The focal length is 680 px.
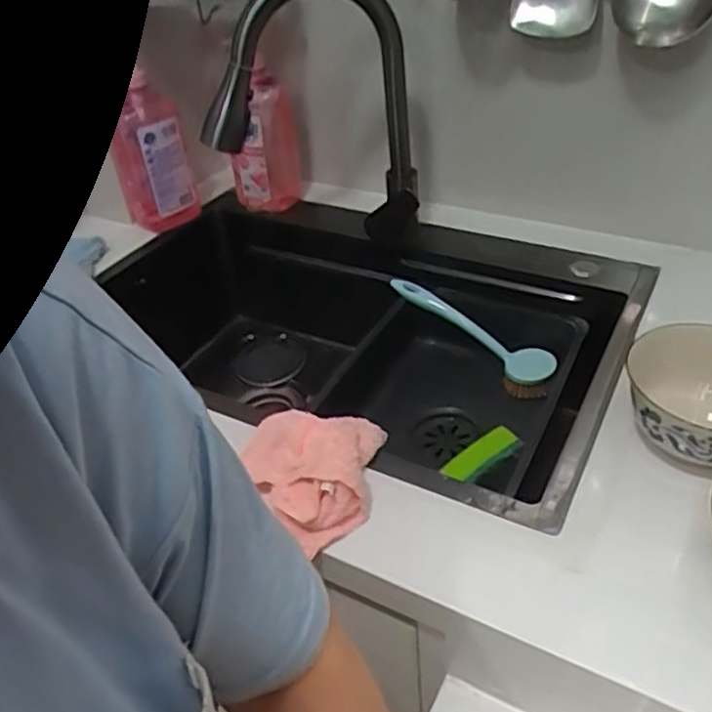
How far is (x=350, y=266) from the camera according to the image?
3.105 ft

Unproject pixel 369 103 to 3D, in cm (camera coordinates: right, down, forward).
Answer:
(1.7, -31.0, 82.4)

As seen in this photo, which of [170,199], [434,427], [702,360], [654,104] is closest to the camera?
[702,360]

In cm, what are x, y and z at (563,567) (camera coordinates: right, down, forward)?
(15.7, 16.0, 51.5)

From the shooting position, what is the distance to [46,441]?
0.700 feet

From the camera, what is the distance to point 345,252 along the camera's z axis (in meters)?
0.936

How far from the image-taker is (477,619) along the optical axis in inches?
19.35

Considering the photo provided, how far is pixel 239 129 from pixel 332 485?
0.419 meters

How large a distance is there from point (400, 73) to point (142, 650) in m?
0.662

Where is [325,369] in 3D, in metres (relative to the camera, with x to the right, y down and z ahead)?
(-0.047, 0.021, 1.056)

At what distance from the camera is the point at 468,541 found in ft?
1.792

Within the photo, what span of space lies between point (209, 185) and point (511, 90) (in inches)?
20.30

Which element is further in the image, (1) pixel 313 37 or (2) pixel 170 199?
(2) pixel 170 199

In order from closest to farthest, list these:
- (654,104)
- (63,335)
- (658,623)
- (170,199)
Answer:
1. (63,335)
2. (658,623)
3. (654,104)
4. (170,199)

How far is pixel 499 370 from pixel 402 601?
1.329 ft

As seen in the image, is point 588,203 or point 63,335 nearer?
point 63,335

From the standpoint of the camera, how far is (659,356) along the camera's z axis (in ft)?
2.063

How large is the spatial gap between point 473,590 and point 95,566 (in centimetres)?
34.1

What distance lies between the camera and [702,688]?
0.438 m

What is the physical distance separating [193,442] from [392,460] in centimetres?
36.2

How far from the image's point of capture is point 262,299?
1.065m

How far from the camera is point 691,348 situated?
0.604 metres

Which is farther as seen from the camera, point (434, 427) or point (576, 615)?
point (434, 427)
